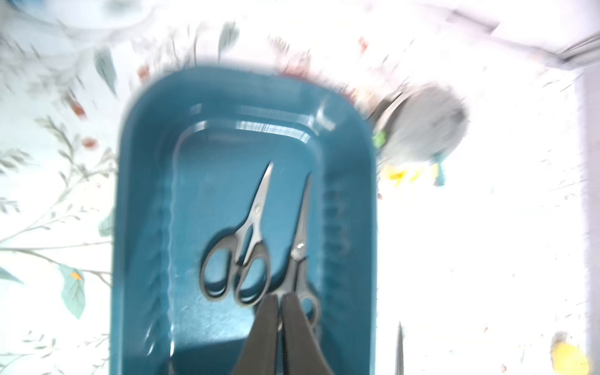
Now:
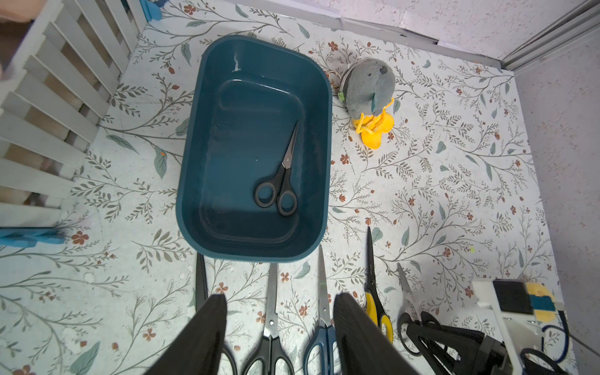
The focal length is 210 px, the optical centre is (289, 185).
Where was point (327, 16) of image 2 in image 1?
out of view
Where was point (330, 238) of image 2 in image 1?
hidden
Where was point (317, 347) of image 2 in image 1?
out of view
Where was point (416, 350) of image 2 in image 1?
on the gripper
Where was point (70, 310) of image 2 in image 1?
out of view
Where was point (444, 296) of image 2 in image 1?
out of view
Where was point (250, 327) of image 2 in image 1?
out of view
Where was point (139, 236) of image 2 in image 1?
out of view
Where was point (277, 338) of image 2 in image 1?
out of view
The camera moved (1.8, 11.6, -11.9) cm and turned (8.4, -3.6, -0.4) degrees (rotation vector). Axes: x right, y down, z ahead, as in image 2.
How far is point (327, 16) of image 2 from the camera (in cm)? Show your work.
In image 1: out of view, so can't triangulate
Estimated depth ≈ 37.0 cm
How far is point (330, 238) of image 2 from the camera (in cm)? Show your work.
In image 1: hidden, so can't triangulate
Estimated depth ≈ 30.6 cm
